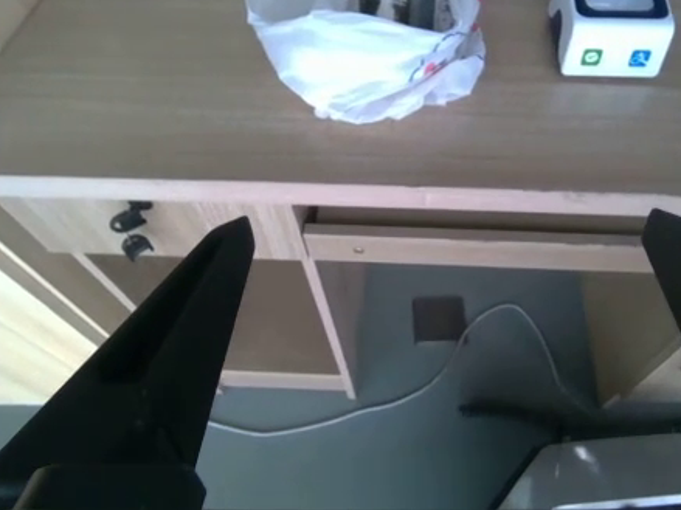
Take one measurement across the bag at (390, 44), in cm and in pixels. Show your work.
True size ≈ 20.0 cm
Endpoints: (262, 44), (483, 44)
Size in pixels = 483 − 262 = 221 px
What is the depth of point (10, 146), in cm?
44.3
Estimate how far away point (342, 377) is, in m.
0.923
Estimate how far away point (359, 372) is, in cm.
105.5
